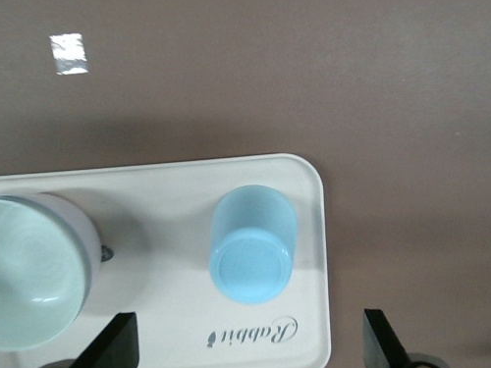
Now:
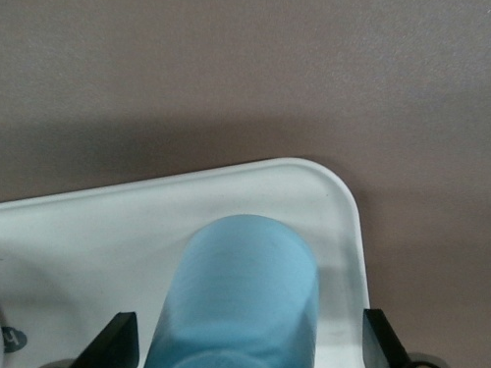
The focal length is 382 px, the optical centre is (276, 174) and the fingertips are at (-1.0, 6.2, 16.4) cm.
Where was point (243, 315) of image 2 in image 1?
[262, 226]
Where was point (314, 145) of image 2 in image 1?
[301, 147]
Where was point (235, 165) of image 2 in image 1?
[252, 155]
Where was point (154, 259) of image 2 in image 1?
[199, 208]
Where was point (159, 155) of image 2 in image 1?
[207, 145]
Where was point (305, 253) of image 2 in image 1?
[291, 208]
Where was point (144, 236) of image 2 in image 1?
[194, 194]
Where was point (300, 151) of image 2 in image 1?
[292, 150]
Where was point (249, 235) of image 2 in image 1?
[260, 194]
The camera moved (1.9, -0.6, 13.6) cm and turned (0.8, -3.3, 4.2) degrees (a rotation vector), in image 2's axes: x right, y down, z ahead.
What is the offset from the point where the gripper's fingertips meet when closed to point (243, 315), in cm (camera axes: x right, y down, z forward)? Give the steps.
In image 1: (262, 226)
Lens distortion: small
Corrected for the turn = (262, 226) rotated by (-0.8, 3.3, -4.2) degrees = (288, 232)
Disparity in y = 232 - 315 = -83 px
Pixels from centre = 232 - 174 = 58 px
Depth = (focal length * move down - pixels from centre * move ahead) / disparity = (382 * (-0.6) - 58 * 13.6) / (-83) = (-229.2 - 788.8) / (-83) = -1018 / (-83) = 12.3 cm
Right of the camera = (x - centre x) * depth / focal length = (243 - 276) * 12.3 / 382 = -1.1 cm
Down from the camera = (y - centre y) * depth / focal length = (315 - 174) * 12.3 / 382 = 4.5 cm
From the fingertips = (right, down, depth) - fingertips = (-1.1, 4.5, 12.3) - (-1.0, 6.2, 16.4) = (-0.1, -1.7, -4.1) cm
Between the fingers? no
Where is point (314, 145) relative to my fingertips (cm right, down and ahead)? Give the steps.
In image 1: (301, 147)
Lens distortion: small
Corrected for the turn = (301, 147) rotated by (-0.8, 3.3, -4.2) degrees = (321, 150)
Disparity in x = 321 - 314 = 7 px, too small to triangulate
Depth by eye ~ 19.1 cm
Right of the camera = (x - centre x) * depth / focal length = (314 - 276) * 19.1 / 382 = 1.9 cm
Down from the camera = (y - centre y) * depth / focal length = (145 - 174) * 19.1 / 382 = -1.5 cm
From the fingertips = (right, down, depth) - fingertips = (1.9, -1.5, 19.1) - (-1.0, 6.2, 16.4) = (2.9, -7.7, 2.7) cm
Between the fingers? no
